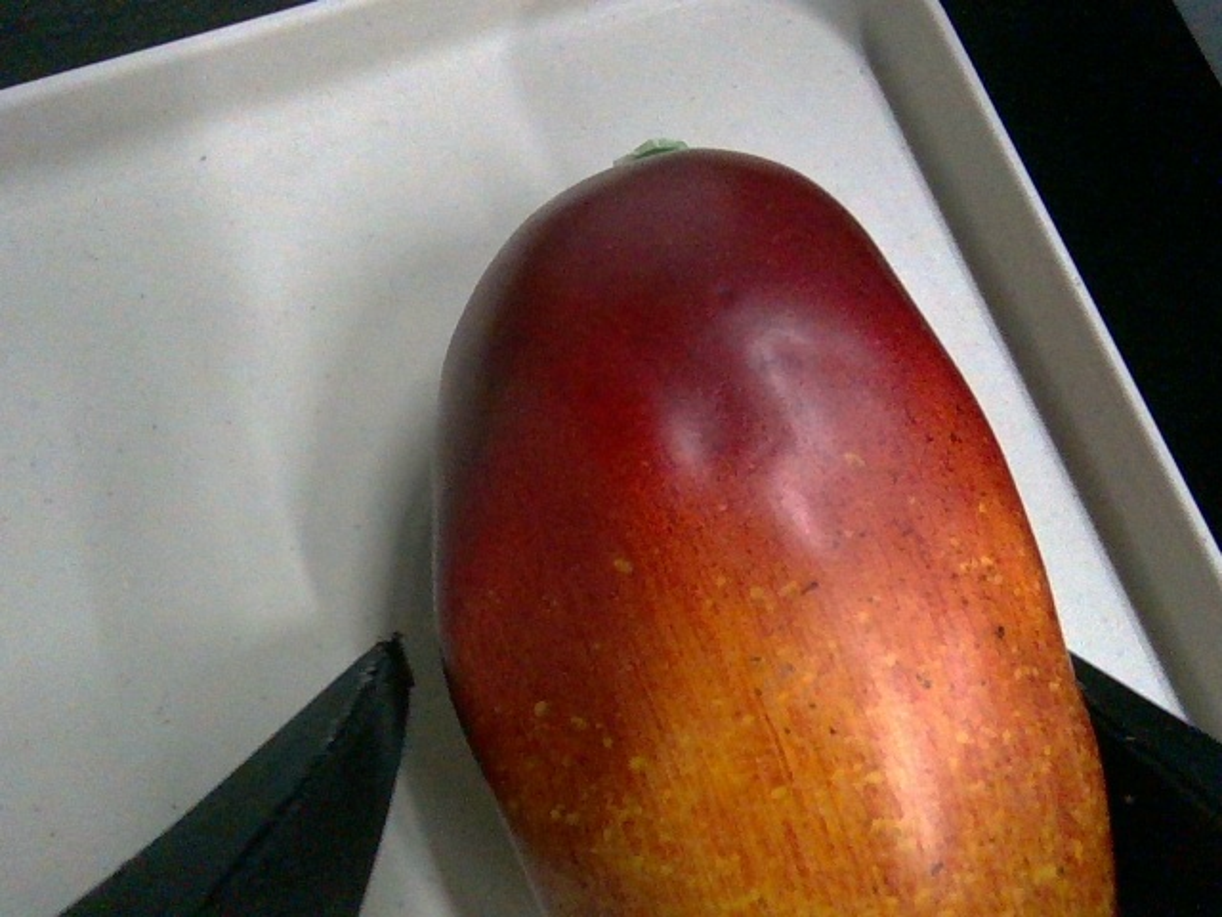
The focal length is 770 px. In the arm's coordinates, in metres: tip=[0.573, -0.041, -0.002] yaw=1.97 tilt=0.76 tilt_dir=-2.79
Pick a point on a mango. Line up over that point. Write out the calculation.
Mango: at (764, 572)
Where the gripper would land: (696, 648)
Offset right in the picture ≈ 0.003 m
Offset up in the picture ≈ 0.006 m
Picture right, in the arm's axes = (cos(yaw), sin(yaw)) = (cos(1.97), sin(1.97)) = (-0.389, 0.921)
Picture up, in the arm's axes = (-sin(yaw), cos(yaw)) = (-0.921, -0.389)
Move = offset right × picture right + offset up × picture up = 0.003 × (-0.389, 0.921) + 0.006 × (-0.921, -0.389) = (-0.007, 0.000) m
New position = tip + move = (0.573, -0.041) + (-0.007, 0.000) = (0.566, -0.041) m
Length of the move = √((-0.007)² + 0.000²) = 0.007 m
Lined up before the move (within 0.02 m)? 0.007 < 0.02, so yes
